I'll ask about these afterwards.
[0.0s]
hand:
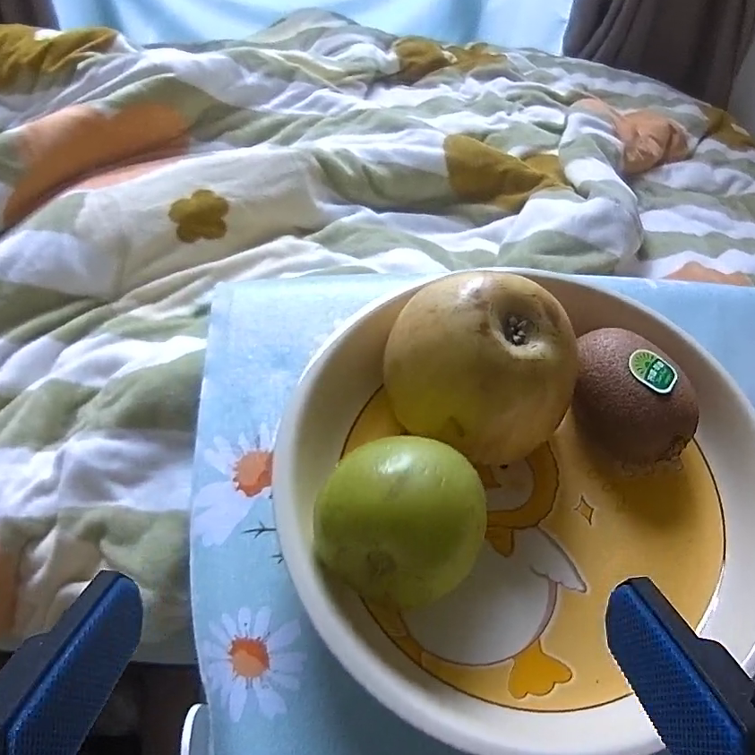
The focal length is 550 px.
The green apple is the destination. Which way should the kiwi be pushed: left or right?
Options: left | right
left
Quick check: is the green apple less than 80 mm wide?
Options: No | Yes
Yes
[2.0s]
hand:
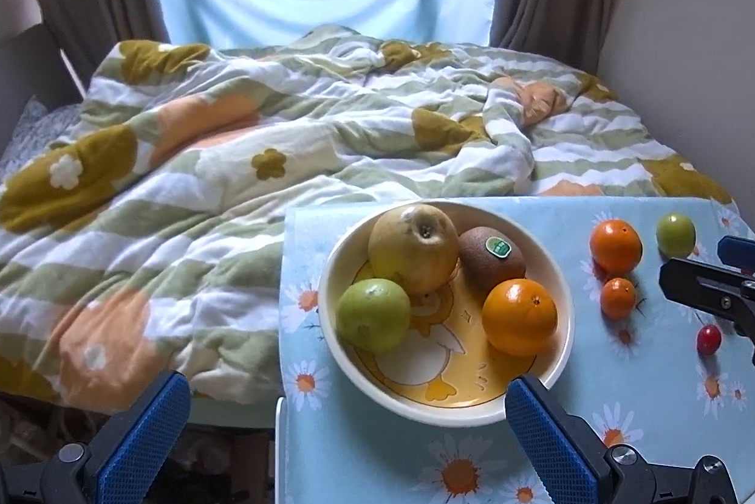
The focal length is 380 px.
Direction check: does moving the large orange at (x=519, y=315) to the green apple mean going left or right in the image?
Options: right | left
left
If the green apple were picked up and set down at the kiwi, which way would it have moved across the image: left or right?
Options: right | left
right
